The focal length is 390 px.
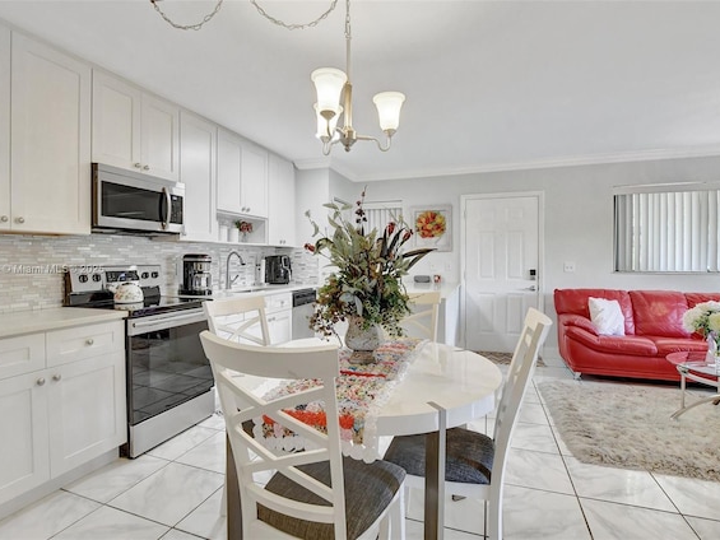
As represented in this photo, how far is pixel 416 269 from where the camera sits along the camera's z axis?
5399 mm

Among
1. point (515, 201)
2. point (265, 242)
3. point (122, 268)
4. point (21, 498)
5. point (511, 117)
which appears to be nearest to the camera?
point (21, 498)

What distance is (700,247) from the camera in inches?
174

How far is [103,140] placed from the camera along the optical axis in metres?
2.42

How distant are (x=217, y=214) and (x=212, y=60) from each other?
1564mm

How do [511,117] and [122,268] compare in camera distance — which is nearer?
[122,268]

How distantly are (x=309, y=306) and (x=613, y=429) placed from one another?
2.84 m

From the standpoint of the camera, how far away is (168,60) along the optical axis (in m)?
2.32

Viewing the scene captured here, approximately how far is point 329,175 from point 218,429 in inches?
119

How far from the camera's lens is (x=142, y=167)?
2663mm

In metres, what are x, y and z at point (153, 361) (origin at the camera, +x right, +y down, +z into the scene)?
(-1.28, 0.57, 2.40)

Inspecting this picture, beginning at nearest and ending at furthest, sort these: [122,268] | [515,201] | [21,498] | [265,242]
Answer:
1. [21,498]
2. [122,268]
3. [265,242]
4. [515,201]

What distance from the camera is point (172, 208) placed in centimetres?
286

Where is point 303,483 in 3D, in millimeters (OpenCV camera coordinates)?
(-142, 537, 985)

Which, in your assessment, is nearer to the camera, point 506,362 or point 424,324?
point 424,324

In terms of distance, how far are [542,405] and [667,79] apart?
2502 millimetres

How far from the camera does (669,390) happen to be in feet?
11.6

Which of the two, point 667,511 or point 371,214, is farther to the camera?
point 371,214

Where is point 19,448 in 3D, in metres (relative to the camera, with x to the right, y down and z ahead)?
(-1.56, 0.82, 1.75)

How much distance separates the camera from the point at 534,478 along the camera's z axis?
2159 millimetres

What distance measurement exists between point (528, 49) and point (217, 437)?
10.1 feet

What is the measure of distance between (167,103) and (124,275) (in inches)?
51.5

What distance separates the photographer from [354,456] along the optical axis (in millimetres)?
1041
